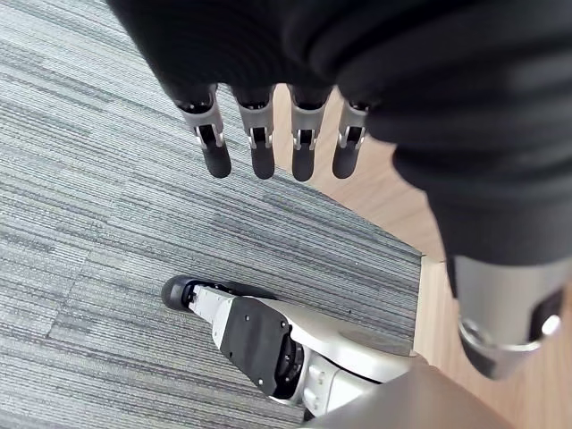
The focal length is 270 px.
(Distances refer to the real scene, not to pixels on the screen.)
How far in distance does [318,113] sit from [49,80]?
1.945 ft

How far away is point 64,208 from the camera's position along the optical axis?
16.92 inches

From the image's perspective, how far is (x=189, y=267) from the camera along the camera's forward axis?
1.493ft

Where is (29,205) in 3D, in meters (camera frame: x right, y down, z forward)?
(-0.410, -0.027, 0.418)

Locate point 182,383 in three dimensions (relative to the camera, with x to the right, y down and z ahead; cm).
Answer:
(-16.7, 24.3, 40.7)

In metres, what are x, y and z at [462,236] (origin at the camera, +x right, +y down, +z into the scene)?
(0.035, 0.003, 0.056)

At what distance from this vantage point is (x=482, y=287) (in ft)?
0.20

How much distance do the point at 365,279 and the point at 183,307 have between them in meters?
0.34

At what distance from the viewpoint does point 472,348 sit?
0.08m

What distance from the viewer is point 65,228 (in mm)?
423

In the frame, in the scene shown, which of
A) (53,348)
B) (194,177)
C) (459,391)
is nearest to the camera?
(459,391)

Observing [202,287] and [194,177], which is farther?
[194,177]

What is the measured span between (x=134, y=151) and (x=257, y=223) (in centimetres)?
25.3

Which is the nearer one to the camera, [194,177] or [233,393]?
[233,393]

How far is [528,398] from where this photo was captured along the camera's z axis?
1.567 feet

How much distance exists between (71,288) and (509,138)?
52.6 centimetres

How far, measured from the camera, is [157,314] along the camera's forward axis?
423 millimetres

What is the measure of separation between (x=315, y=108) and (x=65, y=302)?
46.8 cm

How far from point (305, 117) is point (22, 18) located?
0.71 metres

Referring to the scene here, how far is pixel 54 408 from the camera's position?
0.36 meters

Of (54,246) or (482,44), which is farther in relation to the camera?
(54,246)

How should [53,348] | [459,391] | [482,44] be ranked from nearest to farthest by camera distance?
1. [482,44]
2. [459,391]
3. [53,348]

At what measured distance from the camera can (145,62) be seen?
1.768 feet
